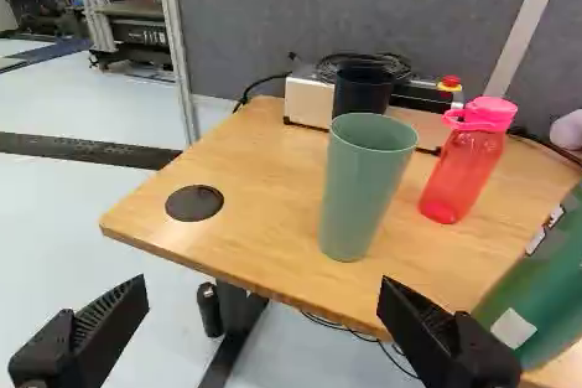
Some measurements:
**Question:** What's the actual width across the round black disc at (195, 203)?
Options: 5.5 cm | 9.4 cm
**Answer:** 9.4 cm

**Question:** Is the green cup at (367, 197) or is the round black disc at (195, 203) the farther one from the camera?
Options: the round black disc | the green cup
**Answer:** the round black disc

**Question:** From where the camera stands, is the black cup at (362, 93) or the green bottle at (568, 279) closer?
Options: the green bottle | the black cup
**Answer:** the green bottle

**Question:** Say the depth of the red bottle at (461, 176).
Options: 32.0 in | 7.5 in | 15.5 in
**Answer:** 15.5 in

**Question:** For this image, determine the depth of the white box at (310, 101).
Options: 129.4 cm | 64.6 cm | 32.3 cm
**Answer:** 64.6 cm

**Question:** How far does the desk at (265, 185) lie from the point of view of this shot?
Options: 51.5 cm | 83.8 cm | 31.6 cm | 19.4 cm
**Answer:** 51.5 cm

